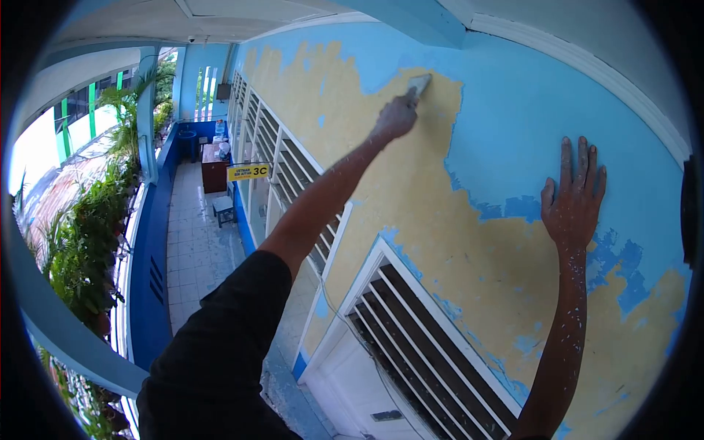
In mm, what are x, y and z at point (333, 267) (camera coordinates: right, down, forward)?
(-90, 230, 936)

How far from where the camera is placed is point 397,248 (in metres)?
0.613

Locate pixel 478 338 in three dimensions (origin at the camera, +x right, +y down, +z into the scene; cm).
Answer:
(28.8, 29.1, 40.5)

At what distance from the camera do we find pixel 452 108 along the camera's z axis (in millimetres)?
423

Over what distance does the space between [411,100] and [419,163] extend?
15.3 cm

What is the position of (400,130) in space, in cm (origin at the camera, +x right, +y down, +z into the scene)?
(8.7, -15.9, 40.7)

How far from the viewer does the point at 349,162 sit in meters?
0.361

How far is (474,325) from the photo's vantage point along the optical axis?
16.49 inches

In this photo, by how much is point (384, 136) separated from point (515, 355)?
0.545m

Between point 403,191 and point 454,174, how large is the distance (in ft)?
0.518

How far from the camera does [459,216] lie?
17.55 inches

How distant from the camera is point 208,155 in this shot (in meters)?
4.650

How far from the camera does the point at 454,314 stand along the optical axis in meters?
0.466

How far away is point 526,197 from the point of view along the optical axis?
1.063ft

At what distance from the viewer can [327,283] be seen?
3.293 feet

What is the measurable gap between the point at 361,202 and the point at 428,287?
0.340 meters
